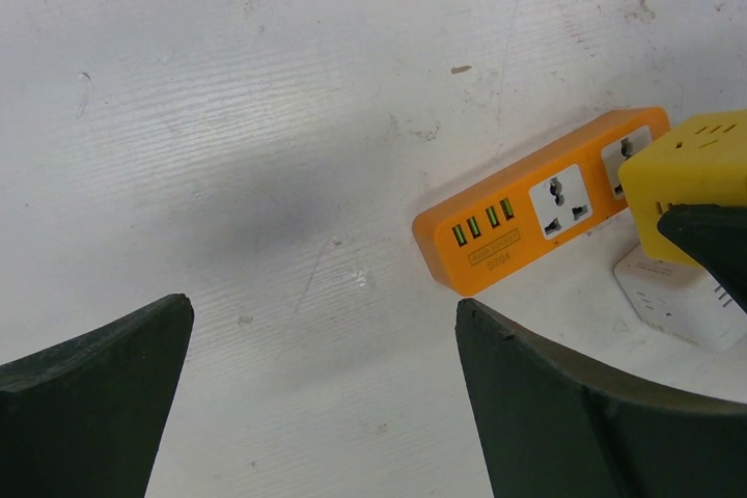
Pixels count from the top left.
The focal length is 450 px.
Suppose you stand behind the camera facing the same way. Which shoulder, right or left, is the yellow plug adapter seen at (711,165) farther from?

left

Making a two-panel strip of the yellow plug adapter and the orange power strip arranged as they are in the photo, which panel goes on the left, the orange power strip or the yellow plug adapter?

the orange power strip

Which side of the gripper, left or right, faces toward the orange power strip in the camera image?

right

